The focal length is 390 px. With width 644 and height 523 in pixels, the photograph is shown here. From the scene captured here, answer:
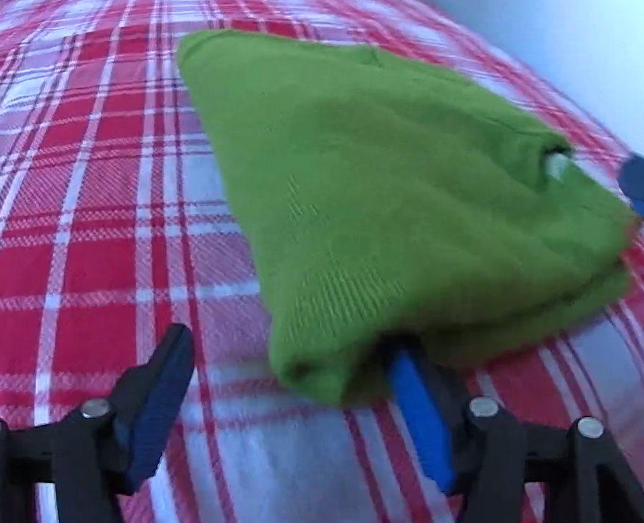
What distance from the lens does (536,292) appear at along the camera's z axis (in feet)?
0.47

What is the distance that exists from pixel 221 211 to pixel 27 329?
0.10 m

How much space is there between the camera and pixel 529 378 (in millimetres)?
145

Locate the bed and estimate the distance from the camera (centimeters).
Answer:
[13,193], 15.8 centimeters

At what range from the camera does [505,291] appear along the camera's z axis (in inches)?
5.17

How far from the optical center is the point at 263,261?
0.13 meters

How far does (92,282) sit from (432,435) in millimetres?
131

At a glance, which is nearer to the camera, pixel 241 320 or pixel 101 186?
pixel 241 320

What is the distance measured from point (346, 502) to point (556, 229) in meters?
0.15

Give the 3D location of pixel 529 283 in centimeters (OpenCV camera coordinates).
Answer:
(8.1, 0.9, 14.0)

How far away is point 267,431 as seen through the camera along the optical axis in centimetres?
11.5

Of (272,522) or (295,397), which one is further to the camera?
(295,397)

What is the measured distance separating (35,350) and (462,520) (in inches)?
5.49

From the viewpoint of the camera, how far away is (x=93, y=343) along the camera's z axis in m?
0.12

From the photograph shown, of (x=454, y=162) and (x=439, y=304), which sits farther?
(x=454, y=162)

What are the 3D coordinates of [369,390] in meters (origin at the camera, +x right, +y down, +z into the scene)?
(0.016, 0.042, 0.125)

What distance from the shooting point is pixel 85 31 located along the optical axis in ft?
1.02

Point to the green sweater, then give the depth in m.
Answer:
(394, 193), 0.139 m

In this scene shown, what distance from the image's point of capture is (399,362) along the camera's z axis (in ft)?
0.34
